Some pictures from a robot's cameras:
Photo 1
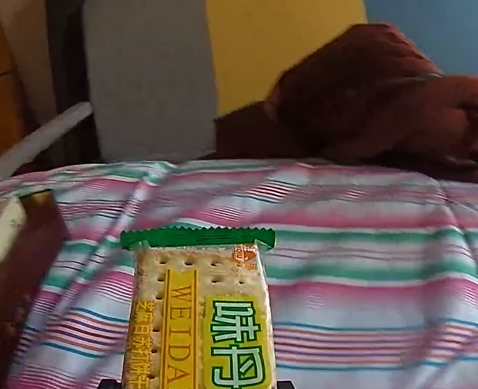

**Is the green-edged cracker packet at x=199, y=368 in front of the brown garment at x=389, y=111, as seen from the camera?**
Yes

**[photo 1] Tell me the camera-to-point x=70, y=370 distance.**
Relative to the camera, point x=70, y=370 sits at a depth of 200 mm.

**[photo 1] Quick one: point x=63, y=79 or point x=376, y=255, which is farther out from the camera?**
Of point x=376, y=255 and point x=63, y=79, the one sitting further away is point x=63, y=79.

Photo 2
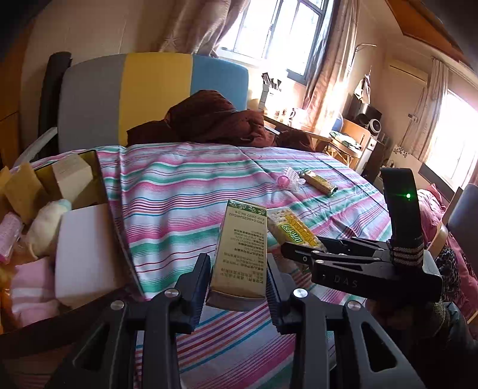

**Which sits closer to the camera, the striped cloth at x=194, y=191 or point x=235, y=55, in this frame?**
Between the striped cloth at x=194, y=191 and point x=235, y=55, the one closer to the camera is the striped cloth at x=194, y=191.

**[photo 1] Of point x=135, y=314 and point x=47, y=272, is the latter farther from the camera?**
Yes

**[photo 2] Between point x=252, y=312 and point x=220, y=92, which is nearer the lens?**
Out of point x=220, y=92 and point x=252, y=312, closest to the camera is point x=252, y=312.

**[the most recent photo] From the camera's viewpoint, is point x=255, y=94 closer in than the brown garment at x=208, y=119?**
No

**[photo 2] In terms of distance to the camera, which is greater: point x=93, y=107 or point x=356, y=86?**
Between point x=93, y=107 and point x=356, y=86, the one lying at greater depth is point x=356, y=86.

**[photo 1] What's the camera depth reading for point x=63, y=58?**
Measured from the camera, point x=63, y=58 is 1075 mm away.

